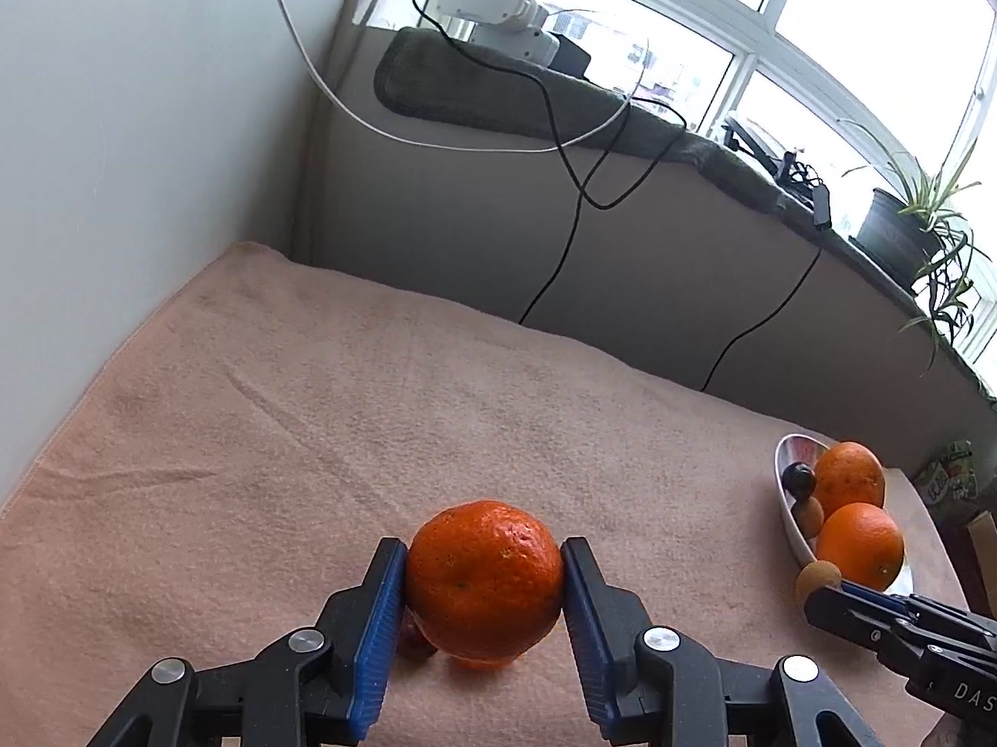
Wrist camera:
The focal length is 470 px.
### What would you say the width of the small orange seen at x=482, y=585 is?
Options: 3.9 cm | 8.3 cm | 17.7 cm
3.9 cm

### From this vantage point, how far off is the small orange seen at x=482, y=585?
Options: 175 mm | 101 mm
101 mm

